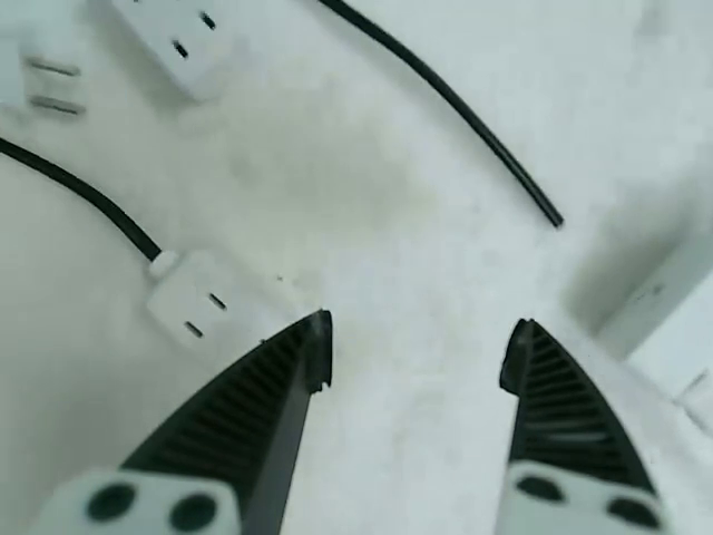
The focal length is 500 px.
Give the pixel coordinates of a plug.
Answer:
[9,78]

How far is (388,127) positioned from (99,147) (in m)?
0.11

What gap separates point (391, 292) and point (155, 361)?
0.10 meters

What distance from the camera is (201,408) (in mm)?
96

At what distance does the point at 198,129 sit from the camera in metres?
0.18

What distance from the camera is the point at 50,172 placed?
0.18m

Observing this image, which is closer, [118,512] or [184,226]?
[118,512]

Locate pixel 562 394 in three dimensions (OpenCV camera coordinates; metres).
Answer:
(0.041, 0.026, 0.098)

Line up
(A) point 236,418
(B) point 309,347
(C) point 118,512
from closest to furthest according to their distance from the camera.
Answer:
(C) point 118,512 → (A) point 236,418 → (B) point 309,347

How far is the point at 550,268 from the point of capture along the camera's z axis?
17.7cm

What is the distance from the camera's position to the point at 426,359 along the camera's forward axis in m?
0.18

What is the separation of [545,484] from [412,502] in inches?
4.94

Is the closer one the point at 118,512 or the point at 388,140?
the point at 118,512

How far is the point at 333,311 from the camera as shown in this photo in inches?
7.36

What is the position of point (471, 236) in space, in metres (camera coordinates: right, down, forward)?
(0.043, -0.008, 0.179)

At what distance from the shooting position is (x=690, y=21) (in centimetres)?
16.7

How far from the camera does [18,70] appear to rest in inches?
7.62

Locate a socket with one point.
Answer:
(199,299)

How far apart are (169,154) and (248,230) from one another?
4.2 centimetres
